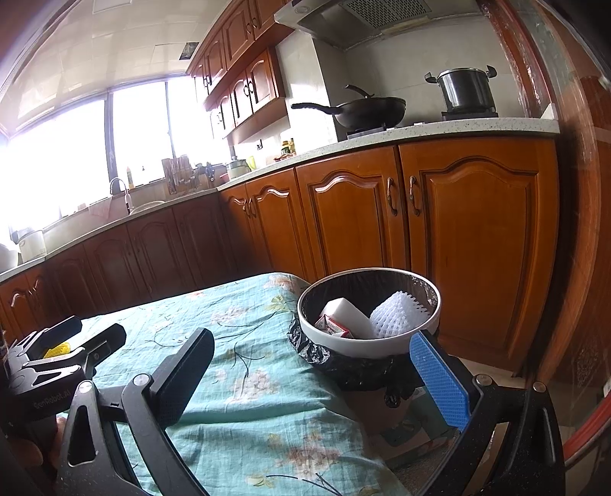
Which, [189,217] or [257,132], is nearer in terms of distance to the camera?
[189,217]

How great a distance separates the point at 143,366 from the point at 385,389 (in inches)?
13.87

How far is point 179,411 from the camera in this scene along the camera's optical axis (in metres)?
0.065

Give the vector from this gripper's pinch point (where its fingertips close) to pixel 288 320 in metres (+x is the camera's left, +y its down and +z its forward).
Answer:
(0.033, 0.051, 0.211)

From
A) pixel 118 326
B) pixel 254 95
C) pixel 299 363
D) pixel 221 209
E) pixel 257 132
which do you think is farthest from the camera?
pixel 257 132

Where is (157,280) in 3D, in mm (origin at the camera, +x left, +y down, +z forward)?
(1066, 133, 1395)

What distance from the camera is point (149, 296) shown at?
136.6cm

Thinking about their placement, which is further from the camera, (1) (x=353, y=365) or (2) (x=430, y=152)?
(2) (x=430, y=152)

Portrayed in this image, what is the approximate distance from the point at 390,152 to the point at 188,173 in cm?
173.3

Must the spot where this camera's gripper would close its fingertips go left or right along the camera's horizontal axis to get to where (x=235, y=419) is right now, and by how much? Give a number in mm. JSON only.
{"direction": "left", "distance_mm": 74}

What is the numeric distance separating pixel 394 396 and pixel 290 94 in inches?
57.84

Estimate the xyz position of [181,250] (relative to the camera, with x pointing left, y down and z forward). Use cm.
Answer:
(90.0, -7.6, 147.6)

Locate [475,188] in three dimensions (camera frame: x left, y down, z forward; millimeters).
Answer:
(-406, -180, 456)

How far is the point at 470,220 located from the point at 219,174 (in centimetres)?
194.3

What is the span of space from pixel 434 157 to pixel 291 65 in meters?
1.090

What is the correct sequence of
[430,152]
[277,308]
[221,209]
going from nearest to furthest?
[277,308], [430,152], [221,209]

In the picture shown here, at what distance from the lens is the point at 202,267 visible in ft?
5.203

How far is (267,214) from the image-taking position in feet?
3.868

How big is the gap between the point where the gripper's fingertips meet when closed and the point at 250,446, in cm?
14.1

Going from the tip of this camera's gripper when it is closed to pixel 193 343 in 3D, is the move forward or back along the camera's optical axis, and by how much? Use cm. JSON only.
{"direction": "back", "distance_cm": 4.1}

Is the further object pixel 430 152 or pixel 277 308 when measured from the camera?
pixel 430 152

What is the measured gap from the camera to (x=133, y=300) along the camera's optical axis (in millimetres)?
1297

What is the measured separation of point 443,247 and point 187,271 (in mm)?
1565

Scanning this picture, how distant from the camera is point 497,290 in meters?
0.495

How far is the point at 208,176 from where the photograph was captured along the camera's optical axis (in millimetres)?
1819

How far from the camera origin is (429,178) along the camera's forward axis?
540mm

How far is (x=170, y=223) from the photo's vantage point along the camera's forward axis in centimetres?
139.8
